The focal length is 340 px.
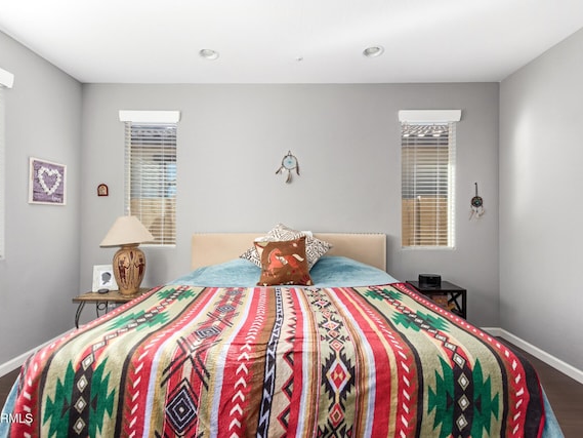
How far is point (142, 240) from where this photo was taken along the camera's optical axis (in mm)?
2957

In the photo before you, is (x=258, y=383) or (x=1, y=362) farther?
(x=1, y=362)

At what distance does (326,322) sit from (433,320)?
1.75 ft

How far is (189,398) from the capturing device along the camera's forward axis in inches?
47.9

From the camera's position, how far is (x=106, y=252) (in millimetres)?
3378

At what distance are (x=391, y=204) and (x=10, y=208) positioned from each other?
3.27 metres

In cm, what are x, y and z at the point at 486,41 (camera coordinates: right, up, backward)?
(149, 136, -259)

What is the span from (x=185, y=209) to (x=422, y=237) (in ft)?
7.96

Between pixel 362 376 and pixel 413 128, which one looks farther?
pixel 413 128

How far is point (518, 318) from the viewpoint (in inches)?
124

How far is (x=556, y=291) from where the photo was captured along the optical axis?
2.69 meters

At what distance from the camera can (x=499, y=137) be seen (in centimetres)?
338

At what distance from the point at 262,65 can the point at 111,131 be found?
1.69 meters

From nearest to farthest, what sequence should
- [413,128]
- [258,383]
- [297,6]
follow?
[258,383], [297,6], [413,128]

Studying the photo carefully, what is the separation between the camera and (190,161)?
11.1 feet

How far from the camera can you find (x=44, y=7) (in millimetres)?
2167

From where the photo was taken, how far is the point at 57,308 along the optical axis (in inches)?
121

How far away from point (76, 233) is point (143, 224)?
25.5 inches

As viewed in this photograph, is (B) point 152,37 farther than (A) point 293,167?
No

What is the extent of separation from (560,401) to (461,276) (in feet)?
4.43

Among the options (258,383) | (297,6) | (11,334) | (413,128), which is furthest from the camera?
(413,128)

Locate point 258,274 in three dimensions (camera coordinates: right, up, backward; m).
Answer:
(-0.27, -0.45, -2.72)

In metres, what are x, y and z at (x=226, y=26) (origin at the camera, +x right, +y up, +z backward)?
(-0.46, 1.36, -2.37)
